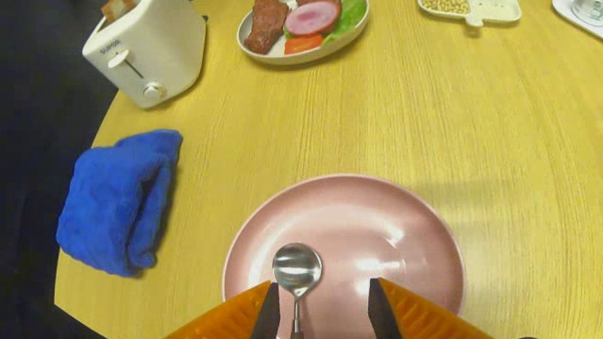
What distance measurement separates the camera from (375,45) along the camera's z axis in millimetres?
366

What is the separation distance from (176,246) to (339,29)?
37.3cm

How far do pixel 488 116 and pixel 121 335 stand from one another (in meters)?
0.53

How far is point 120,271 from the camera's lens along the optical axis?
284 mm

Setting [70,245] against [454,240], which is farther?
[70,245]

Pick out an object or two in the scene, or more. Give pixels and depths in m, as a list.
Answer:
- spoon (296, 313): 0.237 m
- pink plate (392, 238): 0.245 m

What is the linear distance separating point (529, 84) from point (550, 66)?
56 millimetres

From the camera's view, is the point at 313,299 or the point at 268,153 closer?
the point at 313,299

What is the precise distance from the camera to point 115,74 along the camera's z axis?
353 millimetres

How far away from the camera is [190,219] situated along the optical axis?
0.33m

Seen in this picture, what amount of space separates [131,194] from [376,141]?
0.26 m

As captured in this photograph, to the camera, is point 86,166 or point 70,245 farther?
point 86,166

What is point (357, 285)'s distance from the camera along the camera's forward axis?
24.0 cm

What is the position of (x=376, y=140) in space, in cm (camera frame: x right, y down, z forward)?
(7.6, -3.4, 30.4)

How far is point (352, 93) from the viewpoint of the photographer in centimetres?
34.1

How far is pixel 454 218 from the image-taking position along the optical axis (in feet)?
0.80

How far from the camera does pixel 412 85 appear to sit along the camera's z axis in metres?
0.32

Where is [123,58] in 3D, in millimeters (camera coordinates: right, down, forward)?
(-230, -159, 323)
